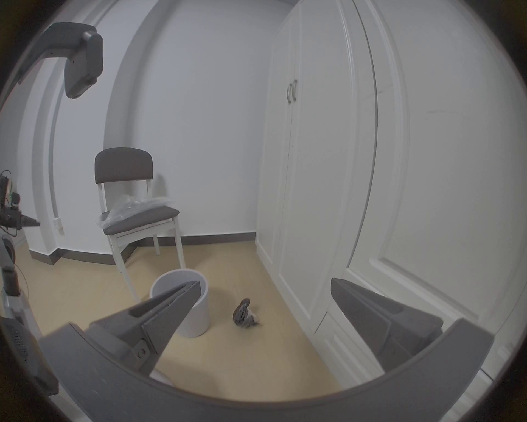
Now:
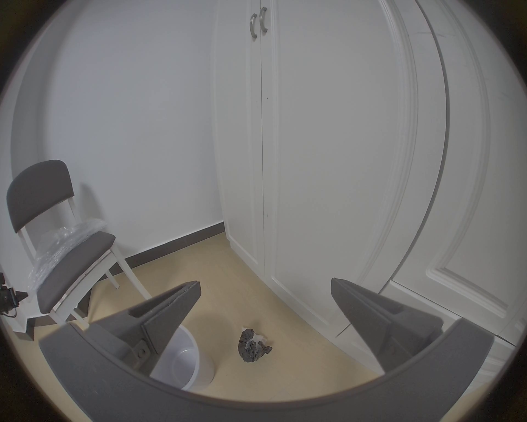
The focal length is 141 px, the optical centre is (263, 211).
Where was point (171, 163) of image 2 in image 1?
[228, 177]
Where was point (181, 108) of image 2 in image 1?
[241, 140]
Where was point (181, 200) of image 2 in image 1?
[228, 206]
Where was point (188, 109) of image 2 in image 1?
[246, 141]
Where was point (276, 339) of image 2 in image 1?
[265, 325]
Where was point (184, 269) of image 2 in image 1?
[215, 257]
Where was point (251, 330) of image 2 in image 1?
[248, 300]
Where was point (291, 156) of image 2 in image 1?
[300, 183]
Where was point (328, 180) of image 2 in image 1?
[315, 198]
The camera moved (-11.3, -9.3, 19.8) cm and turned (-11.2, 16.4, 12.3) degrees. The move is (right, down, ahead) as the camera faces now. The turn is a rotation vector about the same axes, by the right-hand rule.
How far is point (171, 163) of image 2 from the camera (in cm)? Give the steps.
Match in image 1: (228, 177)
Lens distortion: too large to triangulate
Depth ≈ 71.7 cm
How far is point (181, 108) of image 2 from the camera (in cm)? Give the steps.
Match in image 1: (241, 140)
Lens distortion: too large to triangulate
Depth ≈ 62.4 cm
